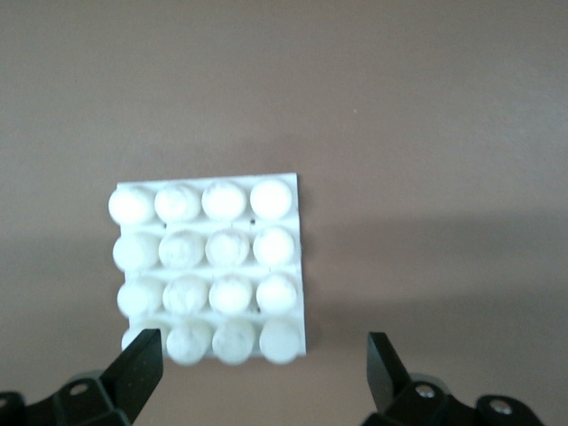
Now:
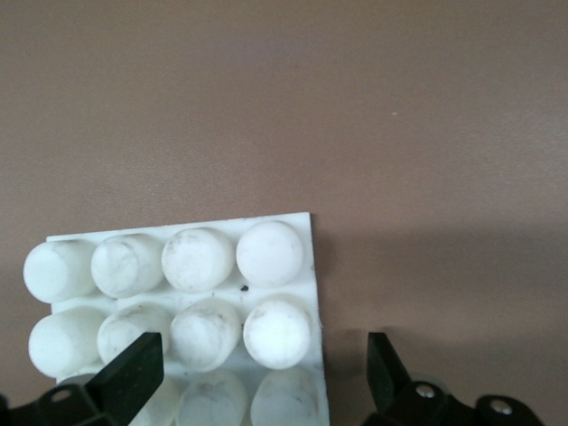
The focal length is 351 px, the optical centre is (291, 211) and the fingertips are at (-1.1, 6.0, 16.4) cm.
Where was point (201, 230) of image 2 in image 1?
[227, 182]
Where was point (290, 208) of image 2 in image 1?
[283, 170]
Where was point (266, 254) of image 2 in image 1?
[269, 199]
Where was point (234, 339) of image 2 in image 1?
[247, 252]
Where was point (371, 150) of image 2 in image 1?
[338, 134]
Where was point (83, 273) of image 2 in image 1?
[148, 207]
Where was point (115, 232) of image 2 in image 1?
[165, 182]
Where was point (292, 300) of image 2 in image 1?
[283, 227]
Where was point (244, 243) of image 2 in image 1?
[255, 192]
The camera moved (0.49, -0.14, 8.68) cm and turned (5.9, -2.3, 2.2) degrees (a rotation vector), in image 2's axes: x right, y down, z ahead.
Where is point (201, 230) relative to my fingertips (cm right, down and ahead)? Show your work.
In image 1: (227, 182)
Lens distortion: small
With the camera's turn undone = (227, 182) rotated by (-5.9, 2.3, -2.2) degrees = (241, 220)
Parallax in x = 241 - 201 = 40 px
Pixels from centre = 241 - 291 = -50 px
Depth = (focal length * move right - pixels from centre * move ahead) / parallax = (351 * 0.49 - (-50) * 8.68) / 40 = (171.99 - (-434)) / 40 = 605.99 / 40 = 15.1 cm
Right of the camera = (x - centre x) * depth / focal length = (201 - 291) * 15.1 / 351 = -3.9 cm
Down from the camera = (y - centre y) * depth / focal length = (230 - 211) * 15.1 / 351 = 0.8 cm
From the fingertips = (right, down, depth) - fingertips = (-3.9, 0.8, 15.1) - (-1.1, 6.0, 16.4) = (-2.8, -5.2, -1.3) cm
Between the fingers? no
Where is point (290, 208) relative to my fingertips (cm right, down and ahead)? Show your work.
In image 1: (283, 170)
Lens distortion: small
With the camera's turn undone = (283, 170) rotated by (-5.9, 2.3, -2.2) degrees = (296, 206)
Parallax in x = 296 - 290 = 6 px, too small to triangulate
Estimated depth: about 16.2 cm
Right of the camera = (x - centre x) * depth / focal length = (290 - 291) * 16.2 / 351 = 0.0 cm
Down from the camera = (y - centre y) * depth / focal length = (208 - 211) * 16.2 / 351 = -0.1 cm
From the fingertips = (right, down, depth) - fingertips = (0.0, -0.1, 16.2) - (-1.1, 6.0, 16.4) = (1.1, -6.1, -0.2) cm
Between the fingers? no
